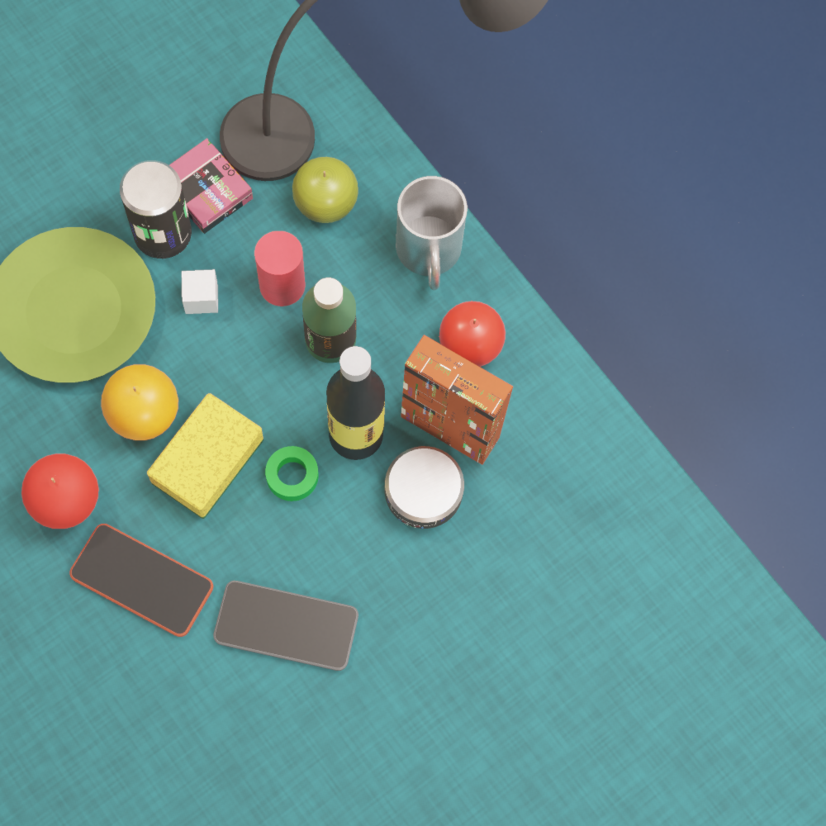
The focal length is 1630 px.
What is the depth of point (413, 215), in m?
1.867
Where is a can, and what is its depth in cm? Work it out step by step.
Position in the image: (156, 209)
Opposite edges: (127, 218), (184, 200)
Apparent span = sqrt((184 - 127)**2 + (218 - 200)**2) = 60 px
Physical span ~ 6.4 cm
Depth = focal length * physical span / apparent span = 1630 * 6.4 / 60 = 173.9 cm
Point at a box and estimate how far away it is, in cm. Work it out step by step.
Position in the image: (454, 399)
Opposite edges: (405, 371), (501, 427)
Apparent span = sqrt((501 - 405)**2 + (427 - 371)**2) = 111 px
Physical span ~ 12.0 cm
Depth = focal length * physical span / apparent span = 1630 * 12.0 / 111 = 176.2 cm
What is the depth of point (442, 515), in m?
1.738
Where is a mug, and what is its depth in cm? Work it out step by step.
Position in the image: (430, 217)
Opposite edges: (422, 274), (436, 177)
Apparent span = sqrt((436 - 422)**2 + (274 - 177)**2) = 98 px
Physical span ~ 11.5 cm
Depth = focal length * physical span / apparent span = 1630 * 11.5 / 98 = 191.3 cm
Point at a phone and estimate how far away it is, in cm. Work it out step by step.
Position in the image: (286, 625)
Opposite edges: (219, 610), (352, 640)
Apparent span = sqrt((352 - 219)**2 + (640 - 610)**2) = 136 px
Physical span ~ 14.3 cm
Depth = focal length * physical span / apparent span = 1630 * 14.3 / 136 = 171.4 cm
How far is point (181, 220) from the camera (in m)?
1.797
